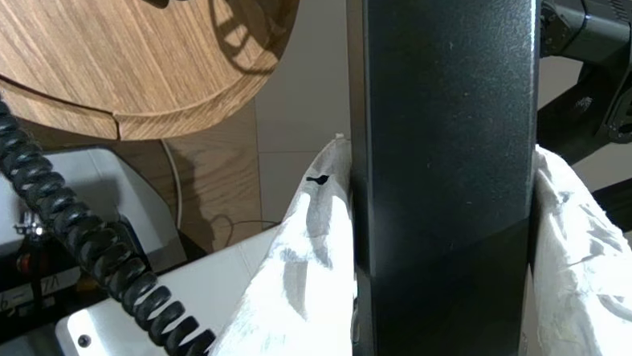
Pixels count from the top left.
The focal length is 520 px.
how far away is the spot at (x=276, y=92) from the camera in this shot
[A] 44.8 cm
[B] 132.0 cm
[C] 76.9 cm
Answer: B
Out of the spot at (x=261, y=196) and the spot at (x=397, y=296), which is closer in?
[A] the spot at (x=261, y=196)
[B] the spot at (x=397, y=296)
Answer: B
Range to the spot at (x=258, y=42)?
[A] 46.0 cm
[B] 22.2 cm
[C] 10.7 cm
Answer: A
